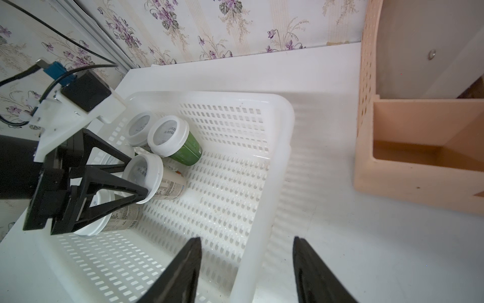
1. What are the components, in cm, of the vector that starts at the fingertips and ends at the yogurt cup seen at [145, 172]? Use camera axes x right, y down, z forward.
-15.3, -1.9, 16.9
